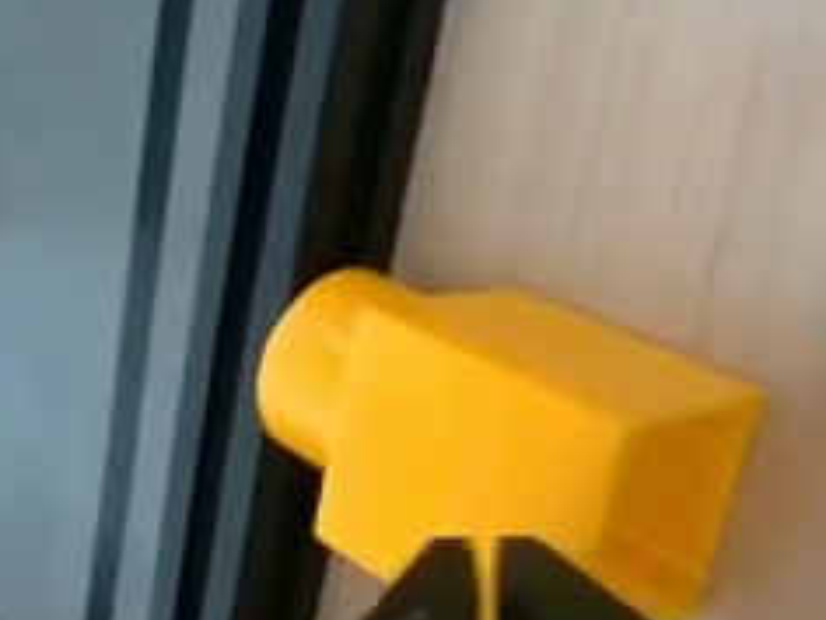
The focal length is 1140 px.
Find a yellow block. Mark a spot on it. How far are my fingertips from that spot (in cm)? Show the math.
Where the fingertips would meet: at (491, 605), depth: about 11.0 cm
Yellow block: at (491, 418), depth: about 11.8 cm
Ahead = object depth - fingertip depth = 11.8 - 11.0 = 0.8 cm
Right of the fingertips: about 0.1 cm
Down from the fingertips: about -1.8 cm
Distance = sqrt(ahead^2 + right^2 + down^2) = sqrt(0.8^2 + 0.1^2 + (-1.8)^2) = 2.0 cm
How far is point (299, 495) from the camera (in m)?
0.17
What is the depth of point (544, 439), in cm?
11.4
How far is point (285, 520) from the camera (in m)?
0.17
